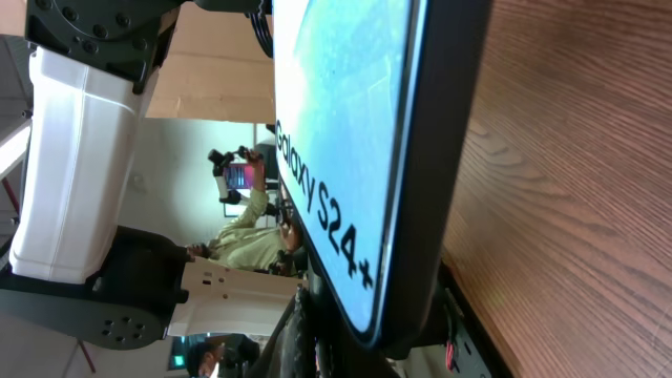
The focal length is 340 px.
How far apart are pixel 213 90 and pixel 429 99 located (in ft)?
2.841

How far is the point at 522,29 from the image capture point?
0.361 m

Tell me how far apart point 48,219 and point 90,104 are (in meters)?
0.095

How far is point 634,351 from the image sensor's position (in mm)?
252

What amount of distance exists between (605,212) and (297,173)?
0.987ft

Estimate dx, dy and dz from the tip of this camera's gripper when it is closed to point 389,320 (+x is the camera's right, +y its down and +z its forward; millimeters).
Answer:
(8, -17, -49)

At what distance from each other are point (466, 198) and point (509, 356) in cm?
18.9

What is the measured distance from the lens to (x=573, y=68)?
0.303 metres

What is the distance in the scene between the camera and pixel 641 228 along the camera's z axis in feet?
0.819

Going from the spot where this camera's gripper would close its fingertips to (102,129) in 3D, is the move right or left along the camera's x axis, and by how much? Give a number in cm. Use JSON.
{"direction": "left", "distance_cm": 14.7}

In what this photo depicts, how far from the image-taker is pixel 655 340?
24.0cm

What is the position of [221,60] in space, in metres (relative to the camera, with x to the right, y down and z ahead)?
(-0.261, -0.296, 0.790)

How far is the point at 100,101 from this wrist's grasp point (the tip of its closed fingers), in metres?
0.202

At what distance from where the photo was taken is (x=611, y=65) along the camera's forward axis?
0.271 metres

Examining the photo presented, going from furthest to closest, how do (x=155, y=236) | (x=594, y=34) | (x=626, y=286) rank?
1. (x=155, y=236)
2. (x=594, y=34)
3. (x=626, y=286)

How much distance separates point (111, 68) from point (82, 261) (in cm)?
15.4

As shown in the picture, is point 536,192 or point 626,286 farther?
point 536,192

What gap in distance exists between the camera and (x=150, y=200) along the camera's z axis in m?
3.798

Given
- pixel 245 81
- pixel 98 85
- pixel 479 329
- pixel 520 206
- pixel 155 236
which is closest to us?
pixel 98 85

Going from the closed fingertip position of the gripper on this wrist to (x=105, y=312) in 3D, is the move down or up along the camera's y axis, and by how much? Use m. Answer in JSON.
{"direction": "down", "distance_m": 0.068}

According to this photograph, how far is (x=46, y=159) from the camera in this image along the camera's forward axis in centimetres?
21.8

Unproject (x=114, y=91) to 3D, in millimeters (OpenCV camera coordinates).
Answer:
(-133, -58, 206)

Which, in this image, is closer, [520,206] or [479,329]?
[520,206]

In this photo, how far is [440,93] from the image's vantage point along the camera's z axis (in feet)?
0.110

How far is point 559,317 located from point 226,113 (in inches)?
30.24

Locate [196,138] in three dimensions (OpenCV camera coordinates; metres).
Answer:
(-1.444, -0.523, 3.606)

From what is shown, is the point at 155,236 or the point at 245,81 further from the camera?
the point at 245,81
